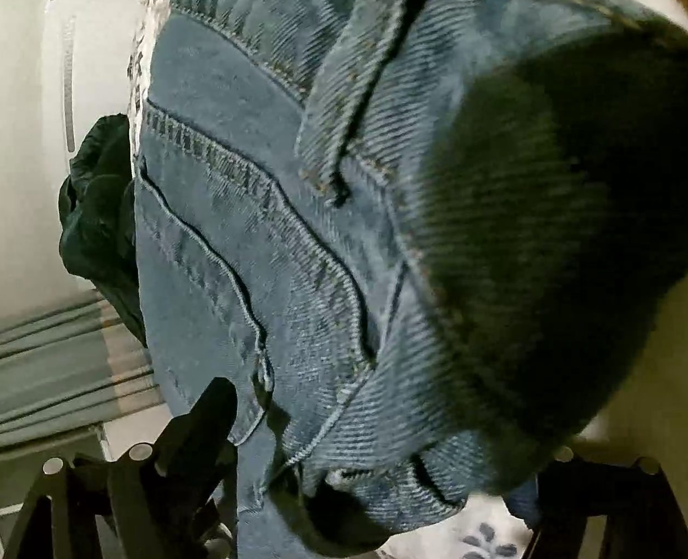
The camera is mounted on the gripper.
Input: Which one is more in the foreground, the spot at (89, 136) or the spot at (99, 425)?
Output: spot at (89, 136)
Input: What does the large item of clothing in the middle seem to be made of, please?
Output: Denim
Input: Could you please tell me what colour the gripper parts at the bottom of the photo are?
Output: Black
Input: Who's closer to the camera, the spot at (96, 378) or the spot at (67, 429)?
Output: spot at (67, 429)
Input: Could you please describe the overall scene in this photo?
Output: A blue denim garment with visible seams and a belt loop fills most of the view, with black gripper parts at the lower edges. Behind it on the left are a dark bundle of fabric, a pale wall and a hanging curtain. A bit of light fabric with a dark, paw-like print shows at the bottom.
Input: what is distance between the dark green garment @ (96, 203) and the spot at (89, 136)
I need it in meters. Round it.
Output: 0.7
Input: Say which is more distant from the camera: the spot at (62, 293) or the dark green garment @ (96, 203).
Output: spot at (62, 293)
